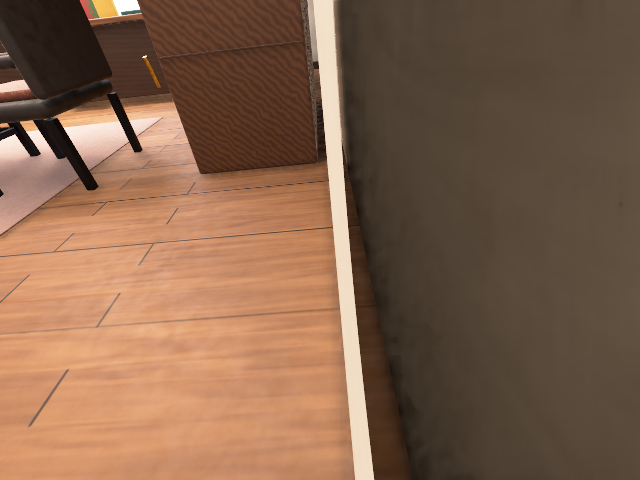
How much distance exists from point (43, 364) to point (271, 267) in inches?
25.22

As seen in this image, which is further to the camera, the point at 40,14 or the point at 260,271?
the point at 40,14

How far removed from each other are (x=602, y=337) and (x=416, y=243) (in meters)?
0.26

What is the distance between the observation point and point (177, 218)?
131.1cm

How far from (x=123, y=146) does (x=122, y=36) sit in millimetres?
1632

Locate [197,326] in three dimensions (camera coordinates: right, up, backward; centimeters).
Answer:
(-33.8, -23.9, -83.6)

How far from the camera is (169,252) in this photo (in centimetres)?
112.1

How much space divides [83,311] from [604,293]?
117.5cm

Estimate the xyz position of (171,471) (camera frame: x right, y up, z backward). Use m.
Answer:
(-0.280, -0.436, -0.570)

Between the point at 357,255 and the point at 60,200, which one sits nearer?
the point at 357,255

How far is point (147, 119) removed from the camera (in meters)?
2.73

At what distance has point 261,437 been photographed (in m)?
0.60

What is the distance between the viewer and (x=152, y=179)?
5.493 ft

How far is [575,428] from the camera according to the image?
13.6 centimetres

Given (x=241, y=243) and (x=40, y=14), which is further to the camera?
(x=40, y=14)

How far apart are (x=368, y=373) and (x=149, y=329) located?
1.995 feet

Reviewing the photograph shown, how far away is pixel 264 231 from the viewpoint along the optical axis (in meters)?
1.17

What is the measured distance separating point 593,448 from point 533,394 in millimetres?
38

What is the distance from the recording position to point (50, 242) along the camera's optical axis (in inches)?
49.45

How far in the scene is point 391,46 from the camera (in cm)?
41.4

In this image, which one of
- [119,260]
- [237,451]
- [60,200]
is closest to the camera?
[237,451]

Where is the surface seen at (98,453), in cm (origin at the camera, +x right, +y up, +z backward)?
(-44.4, -42.8, -60.7)

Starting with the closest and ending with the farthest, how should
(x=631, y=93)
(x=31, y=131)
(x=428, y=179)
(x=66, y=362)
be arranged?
(x=631, y=93) < (x=428, y=179) < (x=66, y=362) < (x=31, y=131)
